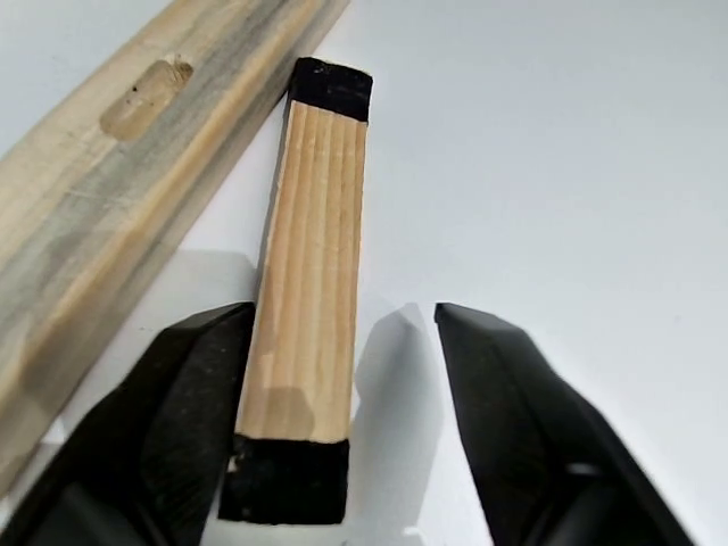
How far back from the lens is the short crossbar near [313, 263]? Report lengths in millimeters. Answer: 97
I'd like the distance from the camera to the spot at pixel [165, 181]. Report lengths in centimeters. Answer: 9.0
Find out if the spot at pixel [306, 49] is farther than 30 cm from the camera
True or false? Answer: False
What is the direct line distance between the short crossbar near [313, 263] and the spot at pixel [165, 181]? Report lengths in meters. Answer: 0.043
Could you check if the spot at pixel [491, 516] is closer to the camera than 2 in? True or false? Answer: False
